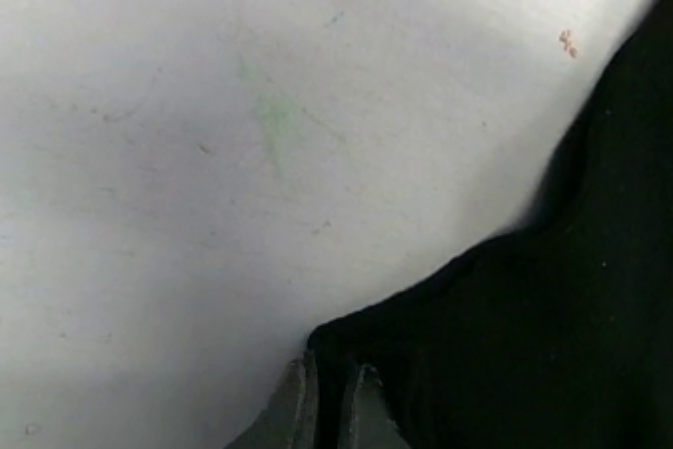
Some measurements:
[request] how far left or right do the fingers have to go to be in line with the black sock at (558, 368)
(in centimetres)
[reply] right by 4.9
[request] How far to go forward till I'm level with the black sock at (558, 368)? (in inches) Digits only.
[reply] 0.7
